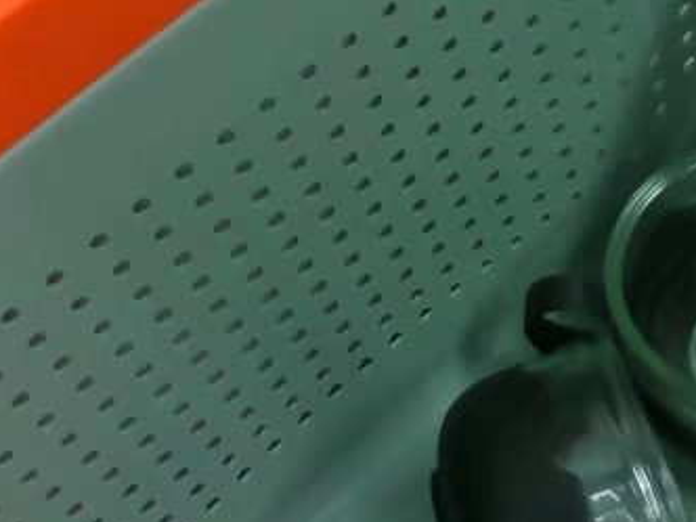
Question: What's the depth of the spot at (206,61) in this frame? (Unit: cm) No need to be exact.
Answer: ~22 centimetres

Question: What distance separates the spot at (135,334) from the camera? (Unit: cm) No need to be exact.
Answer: ~25 centimetres

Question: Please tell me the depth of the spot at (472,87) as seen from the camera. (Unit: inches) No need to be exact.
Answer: ~11 inches

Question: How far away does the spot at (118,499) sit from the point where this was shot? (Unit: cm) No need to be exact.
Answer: ~29 centimetres

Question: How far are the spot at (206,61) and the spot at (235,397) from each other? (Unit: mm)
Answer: ~96 millimetres

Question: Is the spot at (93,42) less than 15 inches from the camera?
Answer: yes

